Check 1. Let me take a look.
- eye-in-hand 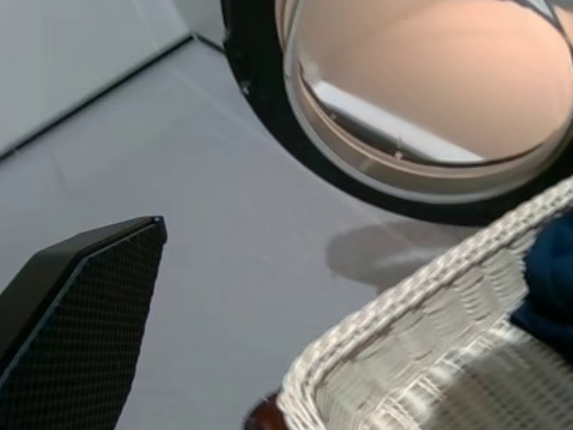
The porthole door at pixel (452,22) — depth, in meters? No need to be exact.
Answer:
0.41 metres.
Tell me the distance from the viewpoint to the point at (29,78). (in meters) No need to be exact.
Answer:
1.77 metres.
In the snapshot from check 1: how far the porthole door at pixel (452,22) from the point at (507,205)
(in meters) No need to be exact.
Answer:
0.18 metres.
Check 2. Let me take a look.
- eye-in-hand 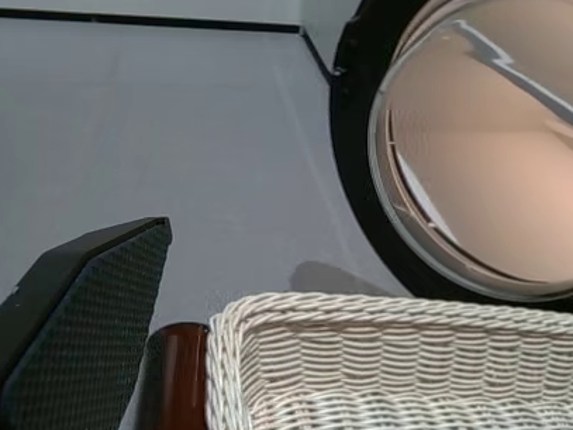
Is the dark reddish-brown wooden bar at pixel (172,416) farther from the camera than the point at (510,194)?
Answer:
No.
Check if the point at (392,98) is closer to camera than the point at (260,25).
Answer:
Yes.
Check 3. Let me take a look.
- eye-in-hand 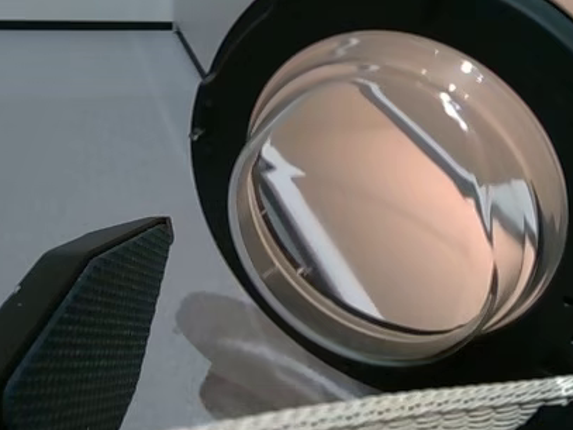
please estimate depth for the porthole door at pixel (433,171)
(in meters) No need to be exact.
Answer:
0.41 metres.
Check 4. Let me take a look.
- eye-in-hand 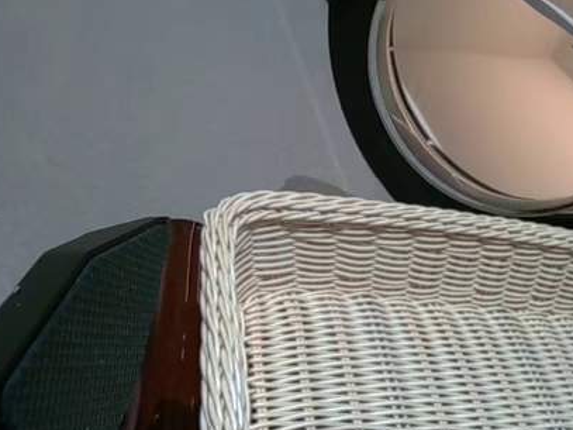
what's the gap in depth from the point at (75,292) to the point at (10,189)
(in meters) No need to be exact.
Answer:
0.77 metres.
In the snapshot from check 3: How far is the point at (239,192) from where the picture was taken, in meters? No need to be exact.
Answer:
0.49 metres.
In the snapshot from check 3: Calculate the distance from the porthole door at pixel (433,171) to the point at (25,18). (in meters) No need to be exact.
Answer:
1.70 metres.
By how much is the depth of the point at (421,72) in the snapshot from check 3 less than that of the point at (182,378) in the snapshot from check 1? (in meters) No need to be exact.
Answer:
0.51 metres.
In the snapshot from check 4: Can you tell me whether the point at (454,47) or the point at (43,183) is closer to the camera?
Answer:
The point at (454,47).
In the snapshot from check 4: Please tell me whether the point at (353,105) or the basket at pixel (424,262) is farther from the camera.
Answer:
The point at (353,105).
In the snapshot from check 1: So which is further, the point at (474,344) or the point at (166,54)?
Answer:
The point at (166,54).
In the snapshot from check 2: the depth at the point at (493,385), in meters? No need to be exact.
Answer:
0.37 metres.
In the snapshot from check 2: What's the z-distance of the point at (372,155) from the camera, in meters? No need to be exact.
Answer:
0.50 metres.
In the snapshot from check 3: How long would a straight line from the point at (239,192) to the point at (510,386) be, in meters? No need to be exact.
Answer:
0.27 metres.
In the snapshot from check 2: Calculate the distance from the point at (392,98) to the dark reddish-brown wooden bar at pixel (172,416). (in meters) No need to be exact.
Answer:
0.31 metres.
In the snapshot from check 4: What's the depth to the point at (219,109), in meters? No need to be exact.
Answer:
1.08 metres.
